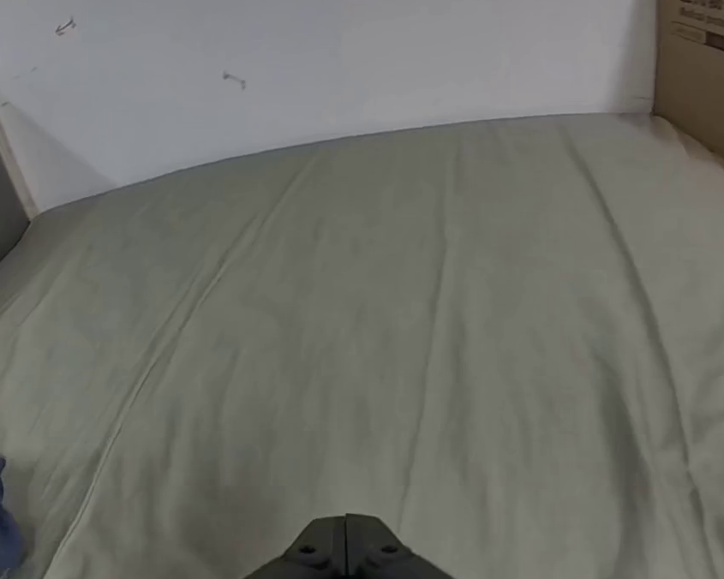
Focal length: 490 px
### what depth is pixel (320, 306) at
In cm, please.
Around 51.0 cm.

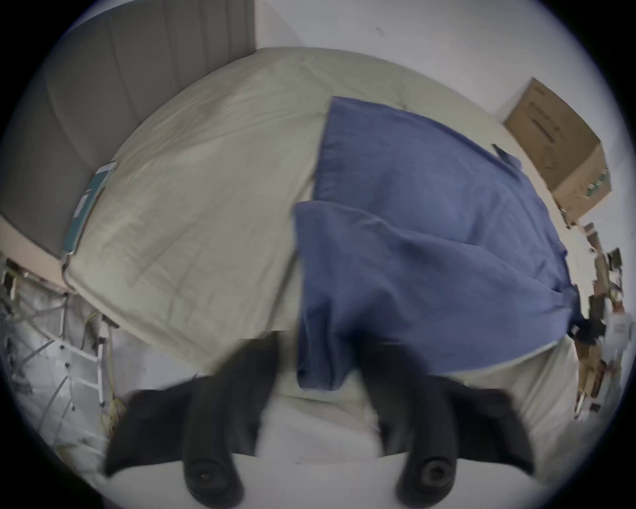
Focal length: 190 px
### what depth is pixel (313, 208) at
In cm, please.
Around 17.0 cm.

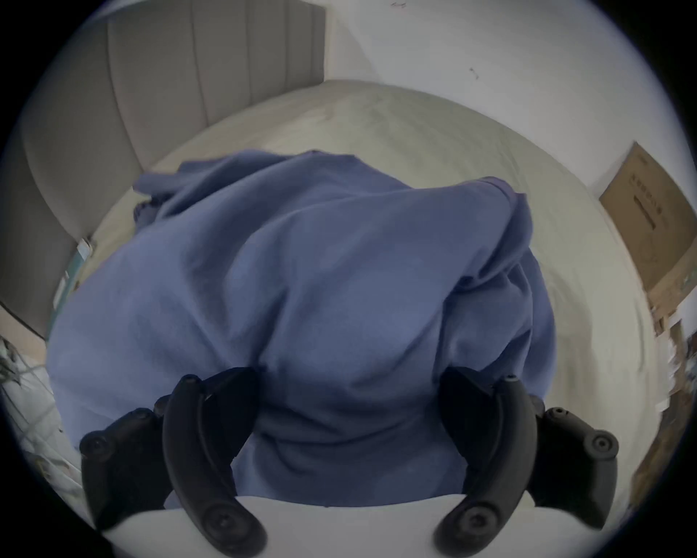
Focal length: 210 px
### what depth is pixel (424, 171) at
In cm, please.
Around 16.0 cm.

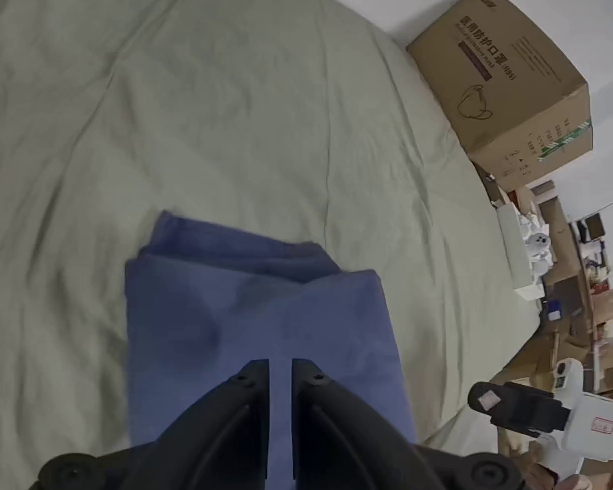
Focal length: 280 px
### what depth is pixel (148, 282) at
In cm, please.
Around 17.3 cm.

